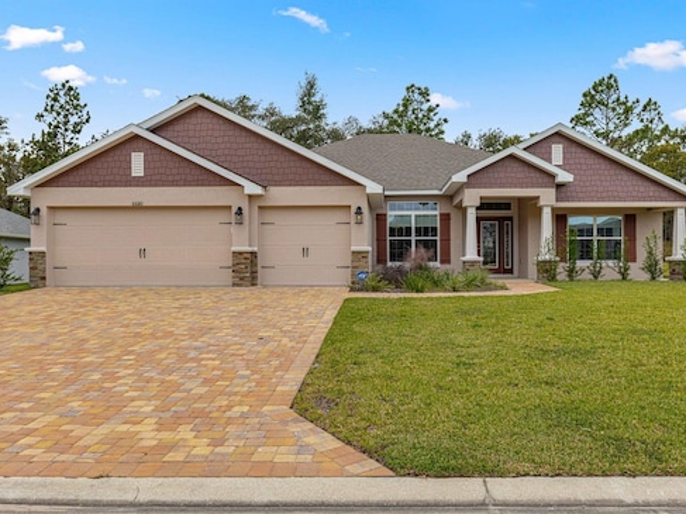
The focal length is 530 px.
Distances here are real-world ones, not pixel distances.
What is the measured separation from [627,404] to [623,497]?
1.57 m

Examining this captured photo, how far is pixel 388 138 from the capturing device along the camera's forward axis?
2259 cm

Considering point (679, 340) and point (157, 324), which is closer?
point (679, 340)

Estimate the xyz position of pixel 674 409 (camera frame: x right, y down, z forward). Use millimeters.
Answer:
(2803, 1287, 4363)

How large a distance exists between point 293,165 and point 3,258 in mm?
8093

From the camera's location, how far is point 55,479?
3.55m

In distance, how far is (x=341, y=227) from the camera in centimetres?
1501

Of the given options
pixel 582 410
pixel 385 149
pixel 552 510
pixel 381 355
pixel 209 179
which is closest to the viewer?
pixel 552 510

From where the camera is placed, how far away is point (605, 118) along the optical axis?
120 feet

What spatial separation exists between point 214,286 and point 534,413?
1145 centimetres

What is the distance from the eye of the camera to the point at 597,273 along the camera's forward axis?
16.2 metres

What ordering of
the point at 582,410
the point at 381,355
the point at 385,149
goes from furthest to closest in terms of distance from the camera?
the point at 385,149, the point at 381,355, the point at 582,410

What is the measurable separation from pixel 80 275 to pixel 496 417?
13.6 metres

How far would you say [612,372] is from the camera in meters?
5.44

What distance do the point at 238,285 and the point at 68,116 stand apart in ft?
73.1

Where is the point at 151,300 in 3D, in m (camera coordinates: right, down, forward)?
(-4.19, 0.95, 11.70)

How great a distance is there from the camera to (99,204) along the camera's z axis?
48.0 ft

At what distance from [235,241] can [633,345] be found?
10.5 m

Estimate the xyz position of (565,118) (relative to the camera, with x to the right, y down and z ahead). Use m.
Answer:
(15.81, -9.81, 36.78)

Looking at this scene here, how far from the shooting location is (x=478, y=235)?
18.1 m

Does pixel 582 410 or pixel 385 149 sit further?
pixel 385 149

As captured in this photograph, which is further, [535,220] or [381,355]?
[535,220]

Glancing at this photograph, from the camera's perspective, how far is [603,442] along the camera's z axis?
3.81 metres
